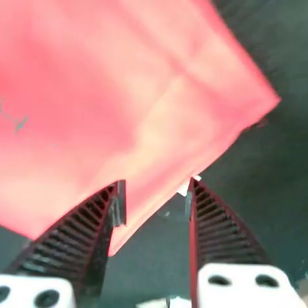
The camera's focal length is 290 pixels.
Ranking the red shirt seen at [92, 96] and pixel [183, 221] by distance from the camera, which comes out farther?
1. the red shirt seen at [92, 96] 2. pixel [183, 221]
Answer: 2
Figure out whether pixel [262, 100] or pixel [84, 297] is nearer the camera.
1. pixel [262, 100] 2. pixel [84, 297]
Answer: 2
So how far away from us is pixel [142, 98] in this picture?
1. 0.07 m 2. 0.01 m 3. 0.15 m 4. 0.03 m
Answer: 3
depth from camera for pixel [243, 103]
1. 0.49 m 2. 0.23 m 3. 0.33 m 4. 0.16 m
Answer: 4
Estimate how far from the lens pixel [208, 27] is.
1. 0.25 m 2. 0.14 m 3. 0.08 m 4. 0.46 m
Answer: 2
